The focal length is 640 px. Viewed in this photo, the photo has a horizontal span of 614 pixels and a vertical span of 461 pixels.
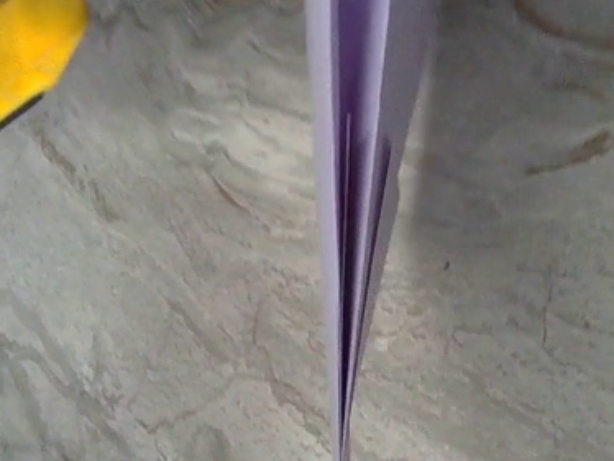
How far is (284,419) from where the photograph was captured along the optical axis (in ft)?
0.74

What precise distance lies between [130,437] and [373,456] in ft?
0.48

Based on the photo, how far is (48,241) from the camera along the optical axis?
36.9 centimetres

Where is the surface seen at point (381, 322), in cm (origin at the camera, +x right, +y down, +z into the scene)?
(2.3, 2.9, 19.9)

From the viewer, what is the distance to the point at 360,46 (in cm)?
10.3

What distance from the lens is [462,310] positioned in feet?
0.59

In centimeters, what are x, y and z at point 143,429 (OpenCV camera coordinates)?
(-7.5, 9.1, 29.1)

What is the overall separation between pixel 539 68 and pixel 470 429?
100 mm

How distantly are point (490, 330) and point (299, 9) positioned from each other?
0.438ft

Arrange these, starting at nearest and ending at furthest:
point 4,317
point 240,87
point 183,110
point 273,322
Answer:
point 273,322 < point 240,87 < point 183,110 < point 4,317

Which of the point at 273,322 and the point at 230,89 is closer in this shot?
the point at 273,322

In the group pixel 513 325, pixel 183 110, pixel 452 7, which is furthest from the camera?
pixel 183 110

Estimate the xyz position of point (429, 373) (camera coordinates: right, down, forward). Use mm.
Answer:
(36, 42, 185)

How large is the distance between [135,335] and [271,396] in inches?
3.77

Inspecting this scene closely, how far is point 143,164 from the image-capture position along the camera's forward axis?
0.30 m

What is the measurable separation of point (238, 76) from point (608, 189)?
0.15 metres

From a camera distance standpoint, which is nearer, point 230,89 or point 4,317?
point 230,89

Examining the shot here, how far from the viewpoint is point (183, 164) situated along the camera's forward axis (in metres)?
0.28

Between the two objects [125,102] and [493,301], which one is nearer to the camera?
[493,301]

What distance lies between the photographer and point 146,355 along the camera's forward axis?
29.2 cm

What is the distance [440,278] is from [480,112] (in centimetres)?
4.8

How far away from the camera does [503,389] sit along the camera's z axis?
16.8 cm

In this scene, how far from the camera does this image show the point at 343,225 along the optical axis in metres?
0.10
